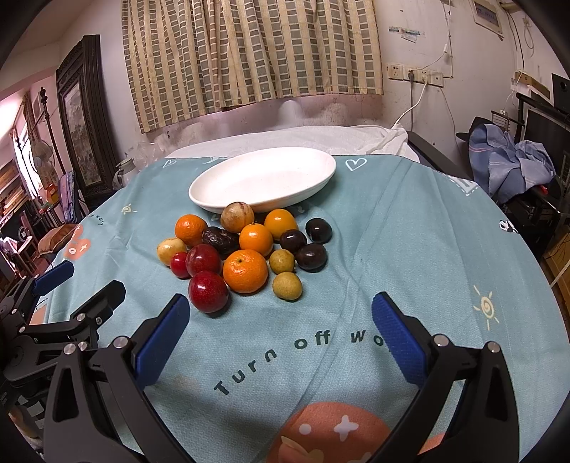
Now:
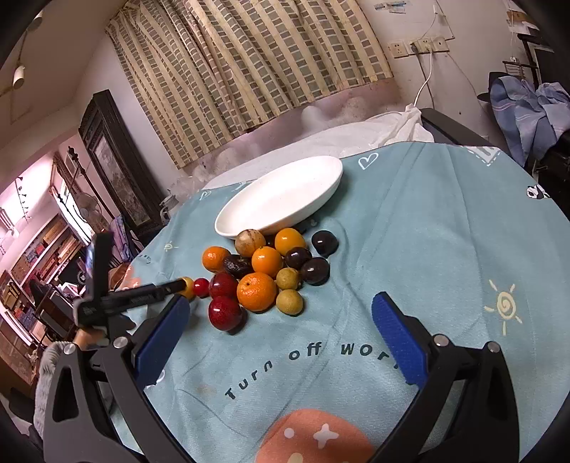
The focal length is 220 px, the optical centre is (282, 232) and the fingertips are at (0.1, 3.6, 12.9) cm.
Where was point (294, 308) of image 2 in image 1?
[295, 293]
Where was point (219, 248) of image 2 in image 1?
[197, 218]
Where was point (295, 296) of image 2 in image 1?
[296, 280]
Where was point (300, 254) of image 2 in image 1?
[297, 238]
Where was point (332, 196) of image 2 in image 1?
[322, 188]
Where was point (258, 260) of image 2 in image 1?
[248, 237]
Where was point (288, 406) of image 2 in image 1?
[302, 401]
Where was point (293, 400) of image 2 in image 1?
[306, 394]
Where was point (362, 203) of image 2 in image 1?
[353, 201]
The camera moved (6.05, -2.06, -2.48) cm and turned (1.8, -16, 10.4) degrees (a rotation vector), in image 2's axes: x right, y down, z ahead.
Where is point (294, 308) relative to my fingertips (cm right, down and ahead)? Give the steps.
Same point in image 1: (295, 293)
Lens distortion: small
With the camera's turn undone = (295, 293) rotated by (-1.8, 16, -10.4) degrees = (372, 295)
Disparity in x = 372 - 294 = 78 px
Pixels from centre = 372 - 282 = 90 px
Depth = (focal length × move right - pixels from centre × move ahead) / disparity = (220 × 6.05 - 90 × (-2.48)) / 78 = (1331 - (-223.2)) / 78 = 1554.2 / 78 = 19.9 cm
Right of the camera ≈ 1.2 cm
Down from the camera ≈ 7.2 cm
Offset = (right, down, depth) - fingertips = (1.2, 7.2, 19.9) - (0.1, 3.6, 12.9) = (1.1, 3.6, 7.0) cm
Would closing now pinch that exact spot? no
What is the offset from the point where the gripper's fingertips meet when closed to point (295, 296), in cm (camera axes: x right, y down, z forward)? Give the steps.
Same point in image 1: (296, 280)
Lens distortion: small
With the camera's turn undone = (296, 280) rotated by (-1.8, 16, -10.4) degrees = (371, 281)
Disparity in x = 371 - 295 = 76 px
Pixels from centre = 371 - 282 = 89 px
Depth = (focal length × move right - pixels from centre × move ahead) / disparity = (220 × 6.05 - 89 × (-2.48)) / 76 = (1331 - (-220.72)) / 76 = 1551.72 / 76 = 20.4 cm
Right of the camera ≈ 1.3 cm
Down from the camera ≈ 6.1 cm
Offset = (right, down, depth) - fingertips = (1.3, 6.1, 20.4) - (0.1, 3.6, 12.9) = (1.2, 2.5, 7.5) cm
Would closing now pinch that exact spot? no
